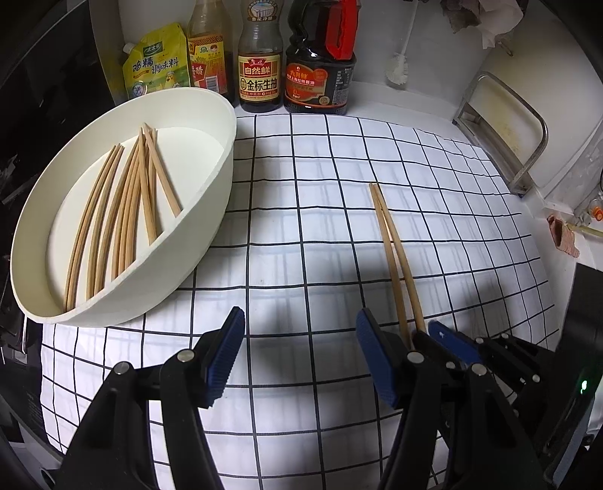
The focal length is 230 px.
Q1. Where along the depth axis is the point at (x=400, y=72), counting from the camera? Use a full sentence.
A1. In this image, the depth of the point at (x=400, y=72) is roughly 11.4 inches.

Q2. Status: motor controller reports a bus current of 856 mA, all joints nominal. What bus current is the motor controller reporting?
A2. The motor controller is reporting a bus current of 856 mA.

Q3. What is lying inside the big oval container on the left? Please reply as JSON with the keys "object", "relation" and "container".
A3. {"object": "wooden chopsticks", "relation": "in", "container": "off-white oval basin"}

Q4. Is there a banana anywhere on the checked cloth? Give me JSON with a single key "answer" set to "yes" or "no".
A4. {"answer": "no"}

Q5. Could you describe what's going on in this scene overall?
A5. Dark gripper jaws reach over a surface covered in white cloth with a black grid pattern, near a couple of thin wooden sticks. Off to the left sits a pale oval container holding more sticks. Some bottles and a yellow pouch stand along the back wall.

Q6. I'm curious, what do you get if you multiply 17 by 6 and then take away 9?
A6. It comes to 93.

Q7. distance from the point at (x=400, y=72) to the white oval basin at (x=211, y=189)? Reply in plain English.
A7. Straight-line distance, the point at (x=400, y=72) to the white oval basin at (x=211, y=189): 15.8 inches.

